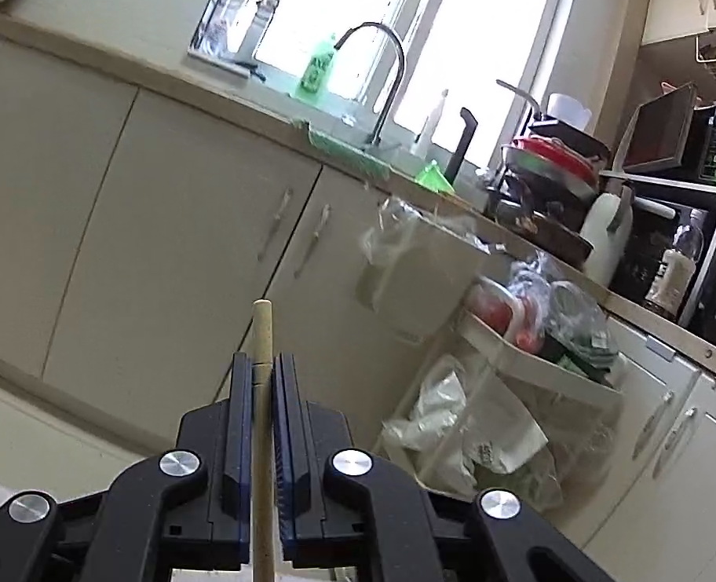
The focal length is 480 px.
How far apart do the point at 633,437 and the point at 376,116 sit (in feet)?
3.71

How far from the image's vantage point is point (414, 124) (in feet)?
4.99

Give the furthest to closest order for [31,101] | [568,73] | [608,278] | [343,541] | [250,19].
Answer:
[568,73], [250,19], [608,278], [31,101], [343,541]

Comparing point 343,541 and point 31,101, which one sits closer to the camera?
point 343,541

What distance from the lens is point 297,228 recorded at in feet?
2.91

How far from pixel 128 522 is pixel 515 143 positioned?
1408 mm

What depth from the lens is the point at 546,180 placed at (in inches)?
47.13

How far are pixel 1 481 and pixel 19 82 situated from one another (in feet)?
2.58

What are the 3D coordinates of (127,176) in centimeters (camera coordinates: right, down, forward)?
(-42.2, -21.1, 80.5)

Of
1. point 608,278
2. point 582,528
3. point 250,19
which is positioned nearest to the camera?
point 582,528

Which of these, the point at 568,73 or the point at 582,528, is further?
the point at 568,73

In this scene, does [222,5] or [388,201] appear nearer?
[388,201]

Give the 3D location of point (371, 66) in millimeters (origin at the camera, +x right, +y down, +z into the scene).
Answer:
(67, -709, 1435)

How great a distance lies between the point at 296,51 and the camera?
1391 mm

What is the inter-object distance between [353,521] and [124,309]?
92.6cm

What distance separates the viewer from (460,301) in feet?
2.88

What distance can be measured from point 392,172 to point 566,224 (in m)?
0.60

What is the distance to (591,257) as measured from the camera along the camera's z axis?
116.4cm

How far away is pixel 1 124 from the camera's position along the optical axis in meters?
0.72

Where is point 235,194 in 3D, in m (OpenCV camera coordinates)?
(-0.222, -0.176, 0.851)

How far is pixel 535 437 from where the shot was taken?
0.75 metres

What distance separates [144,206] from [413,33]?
3.614ft

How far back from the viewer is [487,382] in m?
0.77
